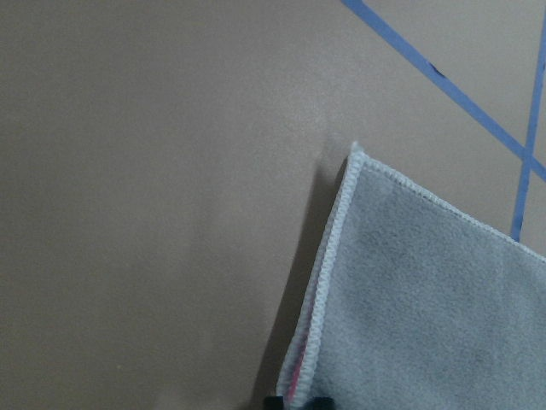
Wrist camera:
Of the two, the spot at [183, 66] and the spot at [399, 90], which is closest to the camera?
Between the spot at [183, 66] and the spot at [399, 90], the one that comes first in depth is the spot at [183, 66].

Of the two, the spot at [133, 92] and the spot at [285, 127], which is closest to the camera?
Between the spot at [133, 92] and the spot at [285, 127], the one that comes first in depth is the spot at [133, 92].

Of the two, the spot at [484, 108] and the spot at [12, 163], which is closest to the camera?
Between the spot at [484, 108] and the spot at [12, 163], the one that comes first in depth is the spot at [12, 163].

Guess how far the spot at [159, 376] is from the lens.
The distance from the camera to the spot at [159, 376] is 143 mm.

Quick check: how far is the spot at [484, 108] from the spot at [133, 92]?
The estimated distance from the spot at [133, 92] to the spot at [484, 108] is 216 mm.

